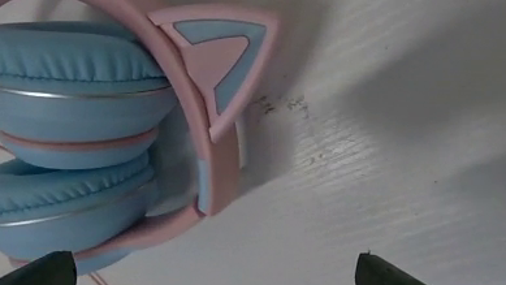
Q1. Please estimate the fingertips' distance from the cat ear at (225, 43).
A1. It's 8.1 centimeters.

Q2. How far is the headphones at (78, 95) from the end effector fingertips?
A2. Looks like 8.3 centimeters.

